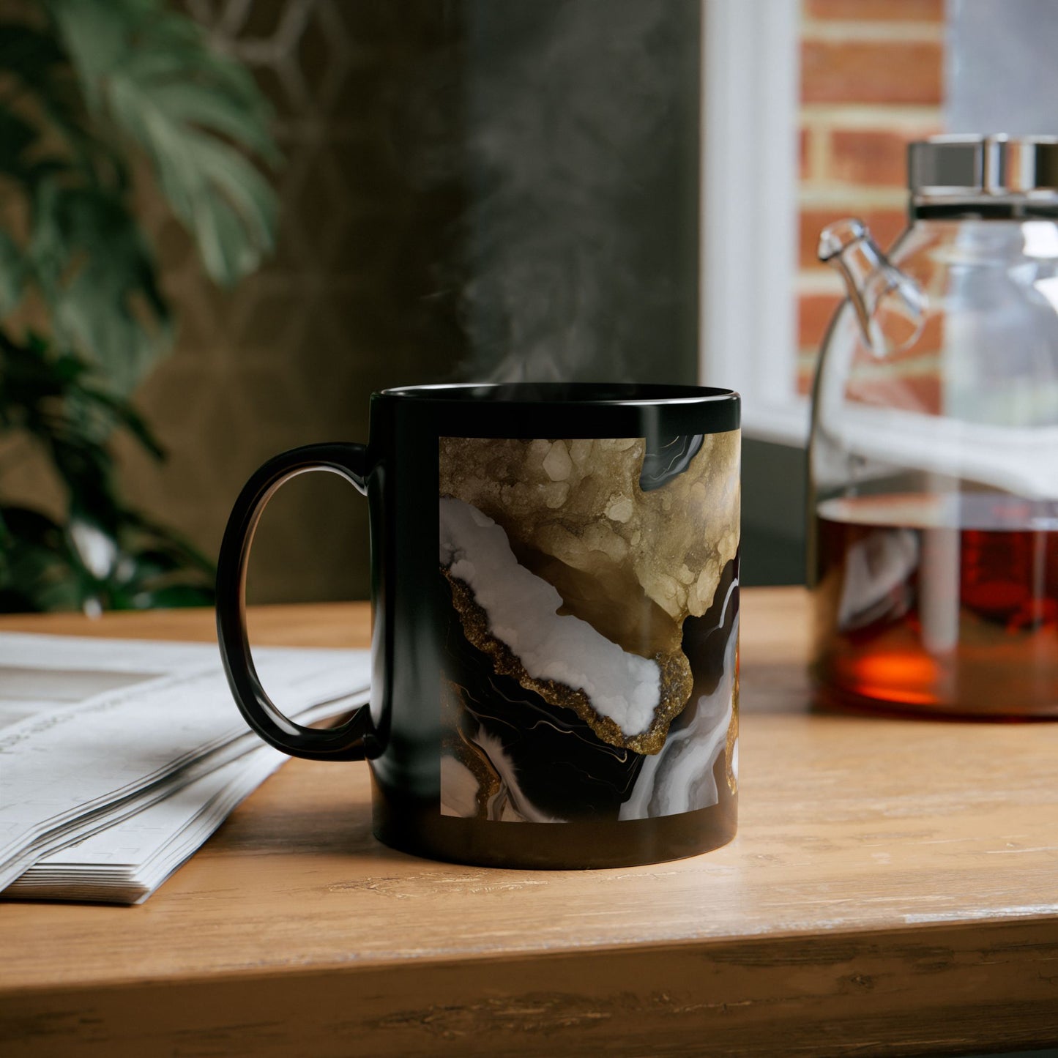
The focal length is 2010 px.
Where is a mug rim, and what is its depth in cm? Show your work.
Pixel: (563, 392)
Edges: (373, 395), (737, 395)
Span in the image = 737 - 373 = 364 px
True span ~ 8.5 cm
Distance from the camera = focal length * true span / span in the image = 2010 * 8.5 / 364 = 46.9 cm
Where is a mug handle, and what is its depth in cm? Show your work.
Pixel: (236, 605)
Edges: (277, 456), (283, 751)
Span in the image = sqrt((283 - 277)**2 + (751 - 456)**2) = 295 px
True span ~ 6.4 cm
Distance from the camera = focal length * true span / span in the image = 2010 * 6.4 / 295 = 43.6 cm
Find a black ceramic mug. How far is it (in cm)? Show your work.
Pixel: (534, 621)
Edges: (509, 389), (560, 867)
Span in the image = sqrt((560 - 509)**2 + (867 - 389)**2) = 481 px
True span ~ 10.0 cm
Distance from the camera = focal length * true span / span in the image = 2010 * 10.0 / 481 = 41.8 cm
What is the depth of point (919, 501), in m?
0.567
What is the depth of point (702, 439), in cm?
42.4
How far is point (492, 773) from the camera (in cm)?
41.5
